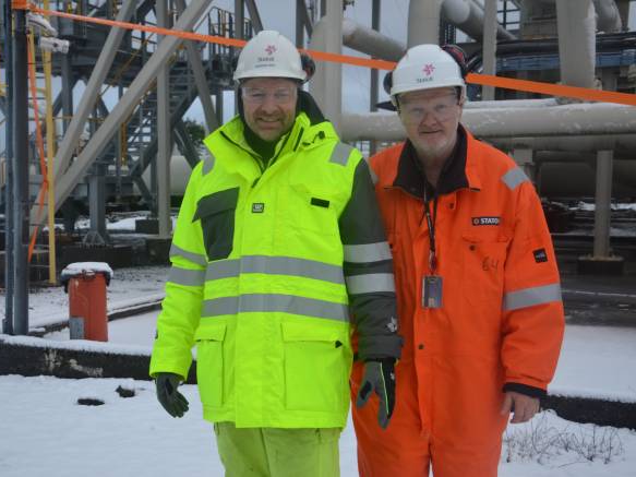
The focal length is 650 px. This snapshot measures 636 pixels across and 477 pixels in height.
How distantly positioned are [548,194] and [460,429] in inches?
683

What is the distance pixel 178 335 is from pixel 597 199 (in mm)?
9884

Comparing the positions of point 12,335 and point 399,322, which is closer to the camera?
point 399,322

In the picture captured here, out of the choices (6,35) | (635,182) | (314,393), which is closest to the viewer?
(314,393)

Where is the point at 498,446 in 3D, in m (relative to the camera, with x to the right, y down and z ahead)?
(0.64, 0.74, 2.32)

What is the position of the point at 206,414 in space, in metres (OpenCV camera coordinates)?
(-0.38, 0.60, 2.22)

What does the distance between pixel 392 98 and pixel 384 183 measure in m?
0.31

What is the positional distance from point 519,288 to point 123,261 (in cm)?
1165

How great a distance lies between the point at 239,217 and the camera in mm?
2212

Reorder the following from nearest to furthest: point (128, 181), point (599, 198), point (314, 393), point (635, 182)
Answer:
point (314, 393), point (599, 198), point (635, 182), point (128, 181)

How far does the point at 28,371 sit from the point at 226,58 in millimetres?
13025

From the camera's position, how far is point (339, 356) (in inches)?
84.2

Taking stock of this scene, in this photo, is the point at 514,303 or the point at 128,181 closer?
the point at 514,303

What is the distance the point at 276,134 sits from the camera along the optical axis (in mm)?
2254

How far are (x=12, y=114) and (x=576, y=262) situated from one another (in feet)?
36.3

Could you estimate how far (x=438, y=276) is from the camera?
7.31 ft

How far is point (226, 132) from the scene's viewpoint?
2.29 m

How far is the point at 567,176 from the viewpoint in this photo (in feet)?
54.2

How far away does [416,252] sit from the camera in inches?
88.7

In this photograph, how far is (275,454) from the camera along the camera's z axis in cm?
213

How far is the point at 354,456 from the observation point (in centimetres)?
376

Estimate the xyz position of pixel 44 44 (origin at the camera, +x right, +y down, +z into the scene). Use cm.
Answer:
(-248, -176, 588)

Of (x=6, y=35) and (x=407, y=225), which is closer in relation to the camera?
(x=407, y=225)
